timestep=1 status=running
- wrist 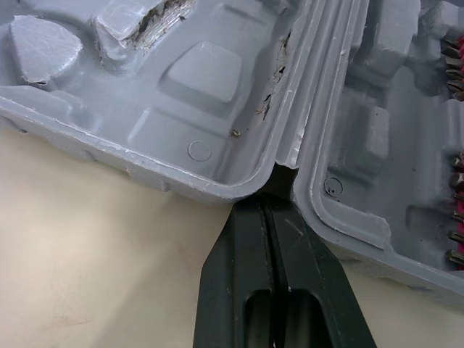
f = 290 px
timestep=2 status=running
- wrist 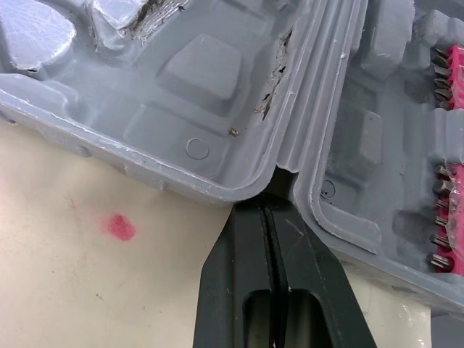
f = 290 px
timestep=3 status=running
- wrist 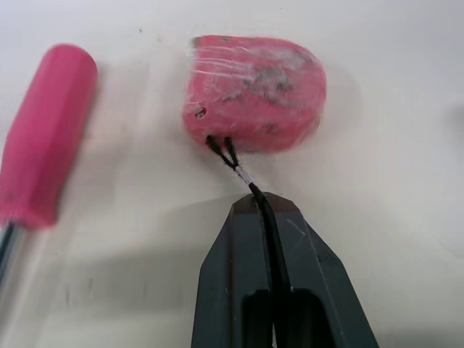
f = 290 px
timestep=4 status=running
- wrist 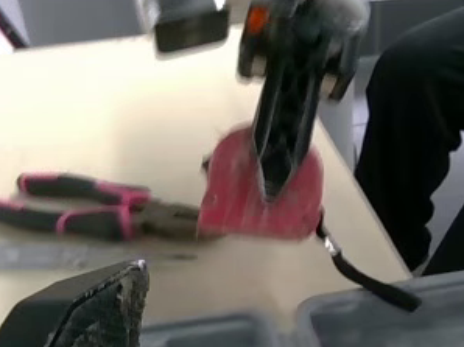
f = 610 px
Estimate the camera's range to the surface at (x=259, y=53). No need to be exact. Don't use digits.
two hundred eighty-eight millimetres
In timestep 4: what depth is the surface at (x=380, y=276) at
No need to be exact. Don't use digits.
three hundred four millimetres
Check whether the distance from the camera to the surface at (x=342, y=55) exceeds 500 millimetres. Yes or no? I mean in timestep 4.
no
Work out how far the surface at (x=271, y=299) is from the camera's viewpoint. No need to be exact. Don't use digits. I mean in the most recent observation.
three hundred seven millimetres
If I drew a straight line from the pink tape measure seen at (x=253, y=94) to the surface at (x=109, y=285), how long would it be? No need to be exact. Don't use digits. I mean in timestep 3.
eighty millimetres
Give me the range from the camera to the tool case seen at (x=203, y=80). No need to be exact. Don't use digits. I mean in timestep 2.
one hundred five millimetres
